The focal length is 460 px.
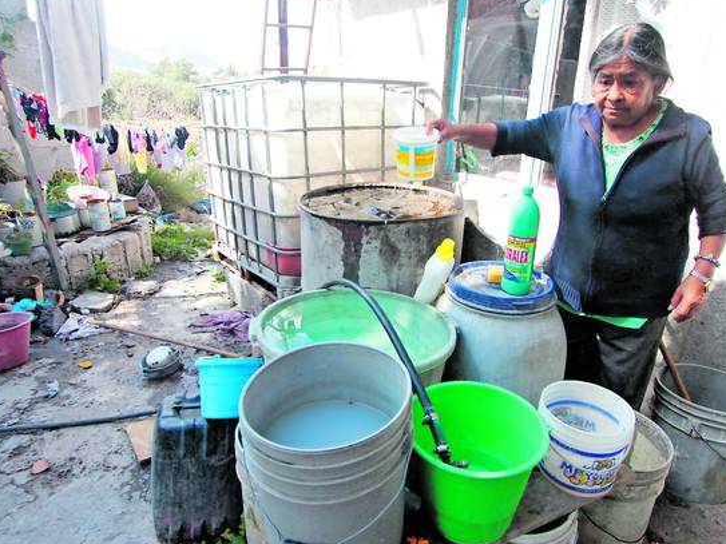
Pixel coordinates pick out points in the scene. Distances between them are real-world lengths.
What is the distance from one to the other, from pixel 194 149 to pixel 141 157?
283cm

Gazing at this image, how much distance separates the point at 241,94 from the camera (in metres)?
4.00

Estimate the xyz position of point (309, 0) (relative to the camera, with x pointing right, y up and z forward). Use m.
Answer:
(-0.84, 4.35, 7.36)

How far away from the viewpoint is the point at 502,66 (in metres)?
3.62

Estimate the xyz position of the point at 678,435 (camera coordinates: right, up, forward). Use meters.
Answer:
(1.70, -0.88, 2.43)

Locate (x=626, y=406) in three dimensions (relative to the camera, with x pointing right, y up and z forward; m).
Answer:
(0.98, -0.50, 1.67)

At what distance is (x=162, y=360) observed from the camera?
153 inches

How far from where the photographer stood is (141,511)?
104 inches

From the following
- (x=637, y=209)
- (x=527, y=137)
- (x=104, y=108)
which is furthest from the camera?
(x=104, y=108)

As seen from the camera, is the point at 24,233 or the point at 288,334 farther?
the point at 24,233

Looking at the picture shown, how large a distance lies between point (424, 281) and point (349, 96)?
211cm

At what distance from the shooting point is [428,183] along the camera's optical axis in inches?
170

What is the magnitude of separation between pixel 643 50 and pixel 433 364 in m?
1.46

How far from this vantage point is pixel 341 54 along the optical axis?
18.2 feet

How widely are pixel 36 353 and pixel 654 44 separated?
205 inches

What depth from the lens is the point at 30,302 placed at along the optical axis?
4.91 metres

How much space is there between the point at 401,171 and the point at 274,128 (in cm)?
144

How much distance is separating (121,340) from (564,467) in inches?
173

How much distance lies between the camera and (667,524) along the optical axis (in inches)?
93.1

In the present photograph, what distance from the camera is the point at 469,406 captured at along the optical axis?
5.56ft

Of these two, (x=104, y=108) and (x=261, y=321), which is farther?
(x=104, y=108)

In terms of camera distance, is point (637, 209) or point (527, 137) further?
point (527, 137)

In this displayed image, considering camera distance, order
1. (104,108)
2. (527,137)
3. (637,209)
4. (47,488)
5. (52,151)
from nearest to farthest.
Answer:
(637,209) → (527,137) → (47,488) → (52,151) → (104,108)
